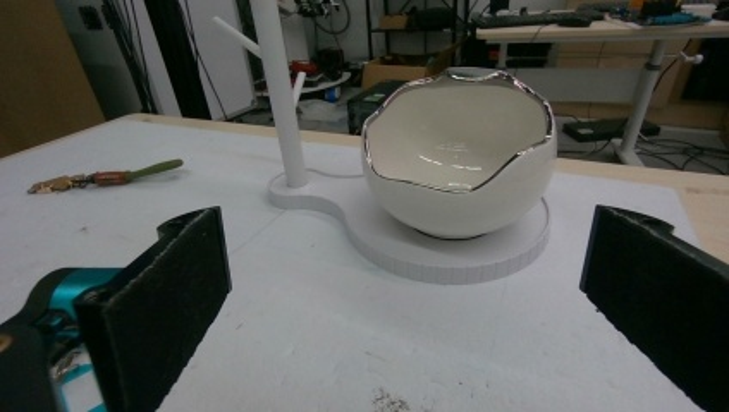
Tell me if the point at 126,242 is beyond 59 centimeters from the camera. No
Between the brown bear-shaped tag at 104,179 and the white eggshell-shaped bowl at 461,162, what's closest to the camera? Closer: the white eggshell-shaped bowl
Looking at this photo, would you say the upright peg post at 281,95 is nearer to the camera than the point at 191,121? Yes
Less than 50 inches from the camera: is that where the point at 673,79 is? No
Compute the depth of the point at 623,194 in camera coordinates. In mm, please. Looks like 332 millimeters.
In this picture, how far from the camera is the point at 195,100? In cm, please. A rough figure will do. 132 centimeters or so.
